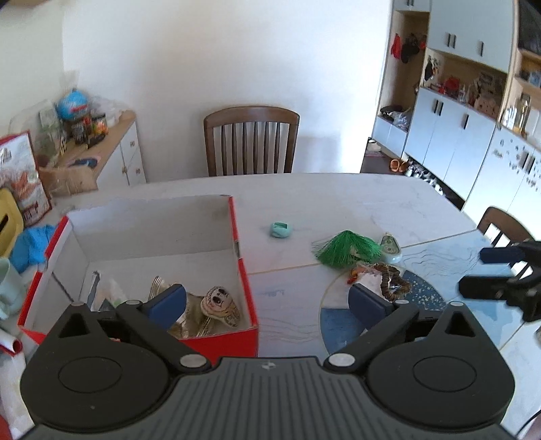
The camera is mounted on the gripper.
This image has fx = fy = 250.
Q: Who is nearer to the camera, the spot at pixel (226, 108) or the spot at pixel (394, 123)? Use a full sentence.
A: The spot at pixel (226, 108) and the spot at pixel (394, 123) differ in depth, and the closer of them is the spot at pixel (226, 108).
Q: how far away is the spot at pixel (197, 138) from the camera in this shot
Use a full sentence.
A: Measured from the camera, the spot at pixel (197, 138) is 1176 millimetres away.
Q: Depth comparison between the spot at pixel (77, 284) and the spot at pixel (304, 58): which is farther? Use a full sentence.
A: From the camera's viewpoint, the farther of the spot at pixel (77, 284) and the spot at pixel (304, 58) is the spot at pixel (304, 58).
